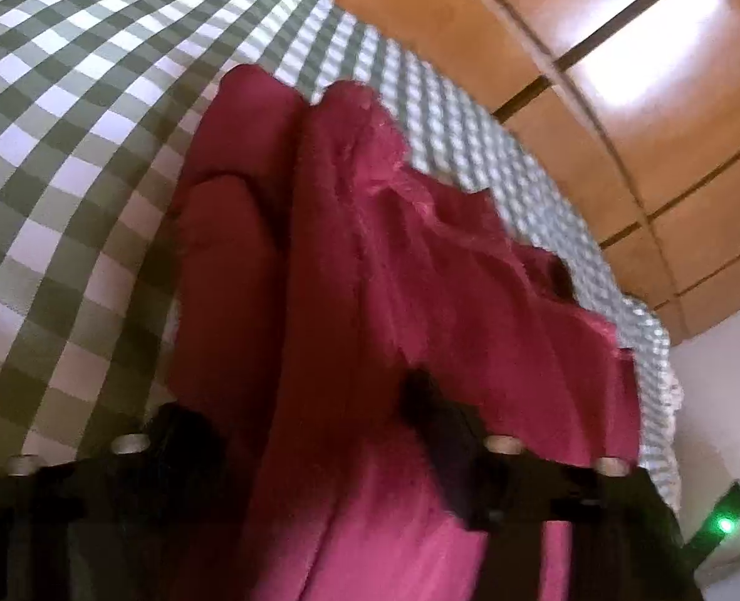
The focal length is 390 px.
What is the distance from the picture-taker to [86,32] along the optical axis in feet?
0.362

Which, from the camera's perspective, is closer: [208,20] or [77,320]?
[77,320]

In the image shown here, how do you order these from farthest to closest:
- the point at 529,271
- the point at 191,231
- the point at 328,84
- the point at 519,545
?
the point at 529,271, the point at 328,84, the point at 191,231, the point at 519,545

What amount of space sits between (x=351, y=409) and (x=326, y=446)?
0.012 metres

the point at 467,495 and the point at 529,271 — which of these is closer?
the point at 467,495

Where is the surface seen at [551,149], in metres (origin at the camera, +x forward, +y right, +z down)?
(0.538, 0.300, -0.233)

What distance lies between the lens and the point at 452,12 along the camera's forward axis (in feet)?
1.222

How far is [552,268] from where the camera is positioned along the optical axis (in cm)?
33.1

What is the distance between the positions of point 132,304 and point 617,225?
0.830 metres

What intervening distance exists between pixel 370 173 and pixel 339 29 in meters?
0.253

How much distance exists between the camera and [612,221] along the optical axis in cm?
66.0

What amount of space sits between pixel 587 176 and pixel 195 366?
0.687 m

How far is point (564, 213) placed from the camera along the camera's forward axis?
0.517m

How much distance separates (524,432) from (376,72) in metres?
0.305

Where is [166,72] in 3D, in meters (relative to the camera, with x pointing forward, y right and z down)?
(0.137, -0.091, -0.105)

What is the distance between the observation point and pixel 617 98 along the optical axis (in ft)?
1.447

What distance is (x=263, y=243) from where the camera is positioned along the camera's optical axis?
10.6 centimetres

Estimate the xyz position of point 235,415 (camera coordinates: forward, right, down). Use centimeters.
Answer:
(9.3, -3.4, 3.0)

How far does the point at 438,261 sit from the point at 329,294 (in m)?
0.087

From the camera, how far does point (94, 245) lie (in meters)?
0.092

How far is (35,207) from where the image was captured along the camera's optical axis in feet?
0.262

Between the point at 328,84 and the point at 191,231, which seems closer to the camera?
the point at 191,231

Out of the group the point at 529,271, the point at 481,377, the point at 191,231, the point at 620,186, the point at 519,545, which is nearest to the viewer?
the point at 519,545
